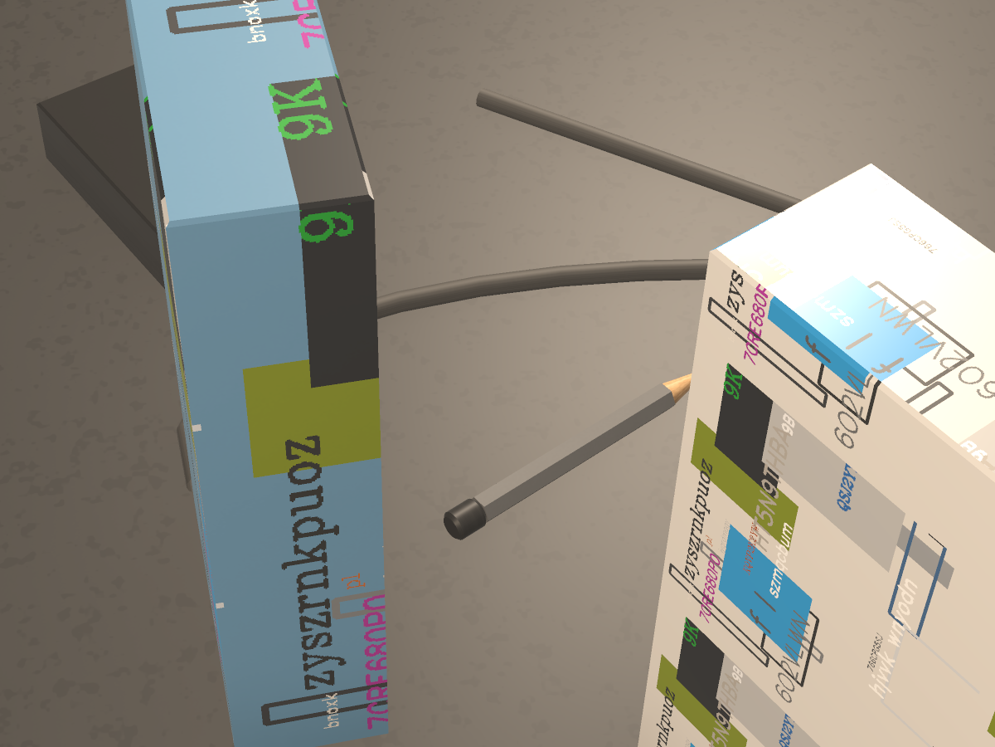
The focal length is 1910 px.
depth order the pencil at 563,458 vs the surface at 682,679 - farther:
the pencil at 563,458
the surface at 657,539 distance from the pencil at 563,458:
1.3 inches
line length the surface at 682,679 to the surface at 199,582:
5.4 inches
